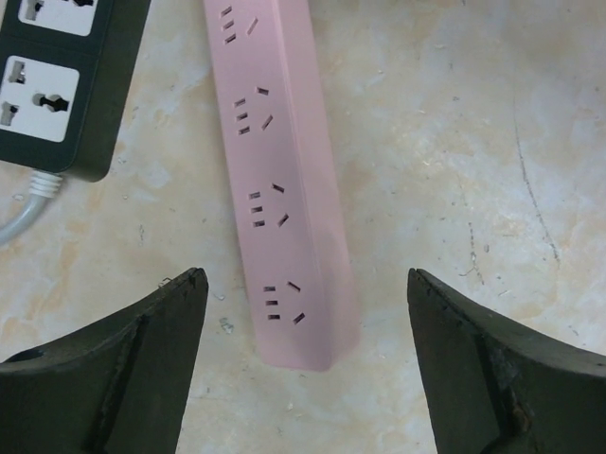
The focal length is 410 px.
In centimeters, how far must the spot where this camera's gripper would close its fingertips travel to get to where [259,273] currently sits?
4.1

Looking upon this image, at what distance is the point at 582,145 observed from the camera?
206 mm

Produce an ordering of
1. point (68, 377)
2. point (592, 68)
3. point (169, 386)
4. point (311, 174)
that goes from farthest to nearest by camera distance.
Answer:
point (592, 68) → point (311, 174) → point (169, 386) → point (68, 377)

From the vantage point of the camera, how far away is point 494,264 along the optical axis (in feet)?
0.68

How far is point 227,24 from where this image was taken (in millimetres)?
184

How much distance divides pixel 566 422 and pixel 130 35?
227 millimetres

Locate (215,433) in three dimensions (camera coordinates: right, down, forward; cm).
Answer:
(-4.5, 10.7, 21.1)

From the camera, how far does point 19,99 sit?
18.5 centimetres

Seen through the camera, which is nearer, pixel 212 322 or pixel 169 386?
pixel 169 386

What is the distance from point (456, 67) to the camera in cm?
20.8

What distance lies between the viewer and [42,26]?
18.5 cm

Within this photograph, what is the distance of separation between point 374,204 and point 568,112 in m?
0.11

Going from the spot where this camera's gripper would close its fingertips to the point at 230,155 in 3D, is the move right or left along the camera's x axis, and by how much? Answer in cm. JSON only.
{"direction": "left", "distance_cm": 3.4}

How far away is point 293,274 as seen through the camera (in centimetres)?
17.9

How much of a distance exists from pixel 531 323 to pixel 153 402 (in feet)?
0.61

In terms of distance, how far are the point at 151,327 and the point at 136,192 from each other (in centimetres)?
13.5

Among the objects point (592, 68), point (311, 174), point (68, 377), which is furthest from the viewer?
point (592, 68)

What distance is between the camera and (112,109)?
0.666ft

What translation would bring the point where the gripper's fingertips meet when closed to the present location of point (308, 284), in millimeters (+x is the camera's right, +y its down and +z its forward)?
(1, 5, 27)

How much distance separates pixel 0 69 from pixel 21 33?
1.9 cm

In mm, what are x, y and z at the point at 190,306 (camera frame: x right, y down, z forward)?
(-35, 25, 129)

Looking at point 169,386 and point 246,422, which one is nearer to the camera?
point 169,386

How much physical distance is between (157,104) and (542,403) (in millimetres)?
209

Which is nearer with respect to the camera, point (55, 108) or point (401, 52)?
point (55, 108)

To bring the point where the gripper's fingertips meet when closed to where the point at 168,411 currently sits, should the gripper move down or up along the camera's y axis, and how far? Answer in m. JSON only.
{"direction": "down", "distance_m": 0.030}

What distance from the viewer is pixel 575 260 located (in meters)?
0.20

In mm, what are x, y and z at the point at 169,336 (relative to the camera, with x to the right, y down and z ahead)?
(-36, 29, 108)
